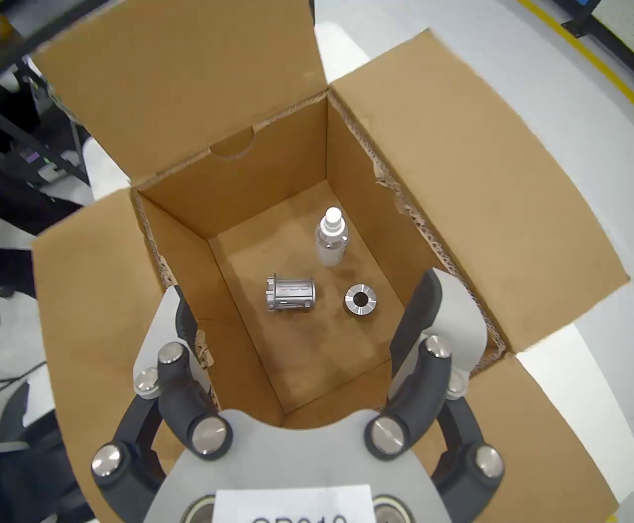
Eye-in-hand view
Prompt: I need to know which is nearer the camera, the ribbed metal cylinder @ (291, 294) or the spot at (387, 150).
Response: I'd say the spot at (387, 150).

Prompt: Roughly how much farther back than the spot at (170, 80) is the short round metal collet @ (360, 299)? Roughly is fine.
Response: Depth difference is 11 centimetres.

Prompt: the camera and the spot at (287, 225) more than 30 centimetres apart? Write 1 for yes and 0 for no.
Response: 1

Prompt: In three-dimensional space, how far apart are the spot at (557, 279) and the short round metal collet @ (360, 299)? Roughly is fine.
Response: I get 19 centimetres.

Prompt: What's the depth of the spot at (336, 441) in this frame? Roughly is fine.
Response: 6 centimetres, roughly.

